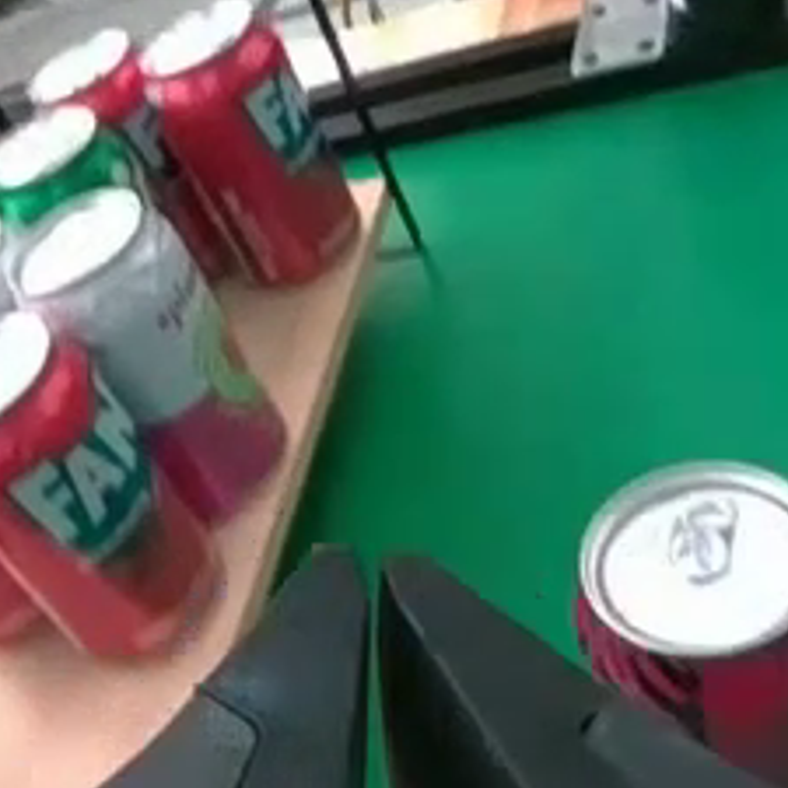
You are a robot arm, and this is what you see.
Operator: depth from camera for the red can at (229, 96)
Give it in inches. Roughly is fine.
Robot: 19 inches
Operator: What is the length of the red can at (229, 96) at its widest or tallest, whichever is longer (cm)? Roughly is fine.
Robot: 13 centimetres
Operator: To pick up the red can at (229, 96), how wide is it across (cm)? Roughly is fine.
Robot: 6 centimetres
